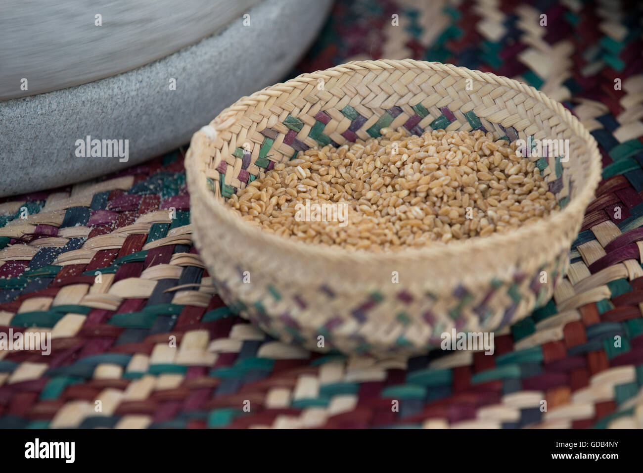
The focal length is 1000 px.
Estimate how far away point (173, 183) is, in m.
0.51
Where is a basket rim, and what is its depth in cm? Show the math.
Position in the image: (400, 256)
Edges: (185, 165), (593, 188)
Size in pixels = sqrt((593 - 185)^2 + (188 - 165)^2) = 409 px
Actual size: about 15.7 cm
Distance = focal length * actual size / size in pixels = 1000 * 15.7 / 409 = 38.4 cm
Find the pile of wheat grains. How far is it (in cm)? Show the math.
Position in the image: (399, 192)
Edges: (229, 203), (546, 184)
Size in pixels = sqrt((546 - 229)^2 + (203 - 184)^2) = 318 px
Actual size: about 14.1 cm
Distance = focal length * actual size / size in pixels = 1000 * 14.1 / 318 = 44.3 cm
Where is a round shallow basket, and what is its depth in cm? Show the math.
Position in the image: (362, 275)
Edges: (192, 220), (591, 198)
Size in pixels = sqrt((591 - 192)^2 + (220 - 198)^2) = 400 px
Actual size: about 15.5 cm
Distance = focal length * actual size / size in pixels = 1000 * 15.5 / 400 = 38.8 cm
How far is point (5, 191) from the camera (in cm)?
49.6
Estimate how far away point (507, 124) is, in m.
0.46
